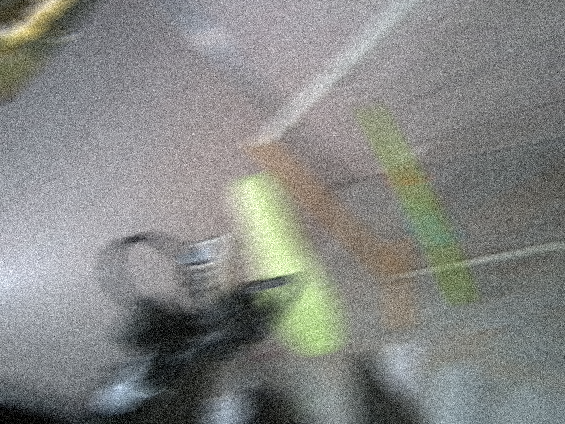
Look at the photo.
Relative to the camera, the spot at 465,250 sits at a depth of 51 cm.
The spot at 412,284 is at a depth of 55 cm.
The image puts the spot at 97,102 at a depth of 67 cm.
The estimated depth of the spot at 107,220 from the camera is 67 cm.
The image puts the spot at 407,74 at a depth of 57 cm.
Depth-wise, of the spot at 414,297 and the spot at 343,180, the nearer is the spot at 414,297.
